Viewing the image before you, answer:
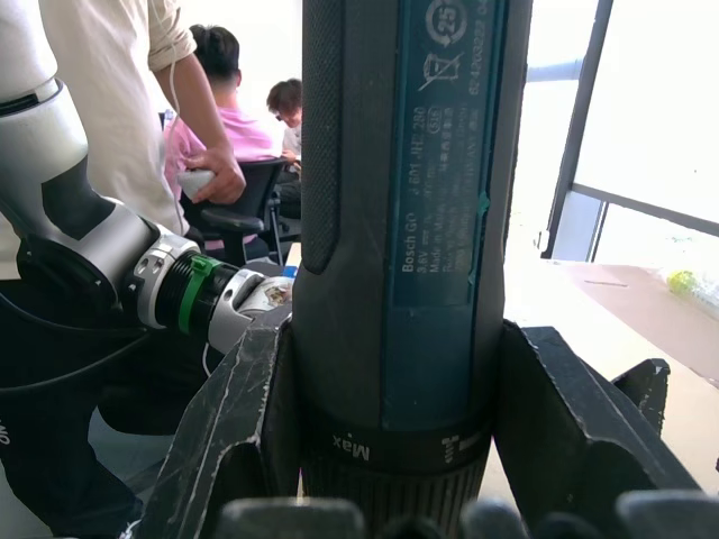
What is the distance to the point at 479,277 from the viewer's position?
0.225 feet

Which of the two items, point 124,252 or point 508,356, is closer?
point 508,356

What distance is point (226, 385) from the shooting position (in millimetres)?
66

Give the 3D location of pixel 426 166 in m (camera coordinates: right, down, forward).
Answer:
(0.009, -0.014, 0.062)

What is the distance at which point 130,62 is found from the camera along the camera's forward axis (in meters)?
0.680

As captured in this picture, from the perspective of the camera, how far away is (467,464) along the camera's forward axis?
8.0 centimetres

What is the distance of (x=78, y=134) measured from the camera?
250 mm

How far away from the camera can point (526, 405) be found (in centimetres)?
7.1

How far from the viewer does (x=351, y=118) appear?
0.062 meters

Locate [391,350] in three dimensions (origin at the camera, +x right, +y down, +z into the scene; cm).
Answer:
(0.4, 1.3, 6.8)

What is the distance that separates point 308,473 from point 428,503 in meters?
0.024

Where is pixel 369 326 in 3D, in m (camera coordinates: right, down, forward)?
(0.001, 0.009, 0.068)

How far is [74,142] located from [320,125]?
247mm

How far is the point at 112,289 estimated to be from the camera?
0.271m

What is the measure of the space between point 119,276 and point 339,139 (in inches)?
10.26

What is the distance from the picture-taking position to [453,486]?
80 mm

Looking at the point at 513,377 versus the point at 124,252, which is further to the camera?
the point at 124,252

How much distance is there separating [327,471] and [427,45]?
2.84 inches

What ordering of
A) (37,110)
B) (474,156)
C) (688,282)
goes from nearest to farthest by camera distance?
(474,156), (37,110), (688,282)

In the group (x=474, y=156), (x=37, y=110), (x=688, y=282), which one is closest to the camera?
(x=474, y=156)

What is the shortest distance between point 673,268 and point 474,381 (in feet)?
2.057

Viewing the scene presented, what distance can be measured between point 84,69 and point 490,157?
73.6 cm
